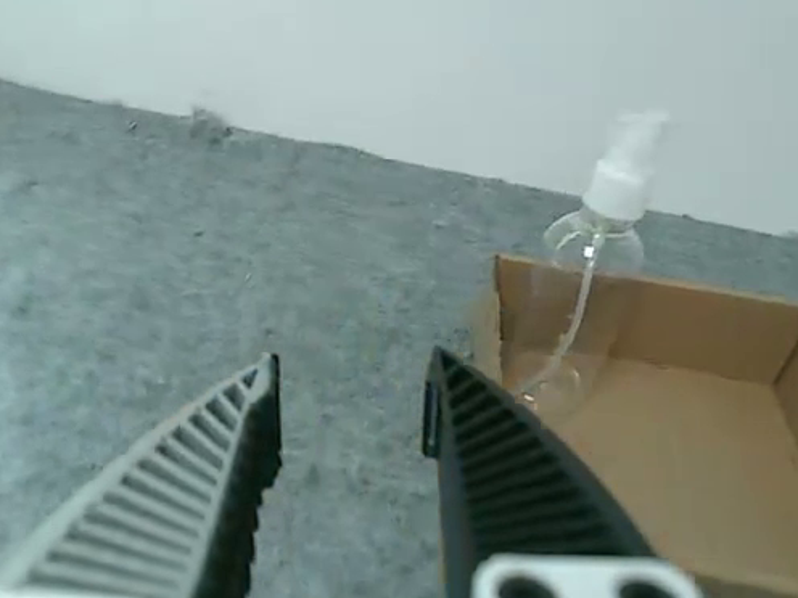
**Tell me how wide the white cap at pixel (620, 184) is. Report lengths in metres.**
roughly 0.018 metres

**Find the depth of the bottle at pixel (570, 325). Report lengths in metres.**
roughly 0.313 metres

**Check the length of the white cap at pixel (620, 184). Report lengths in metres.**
roughly 0.039 metres

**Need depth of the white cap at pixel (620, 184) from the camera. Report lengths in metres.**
roughly 0.270 metres

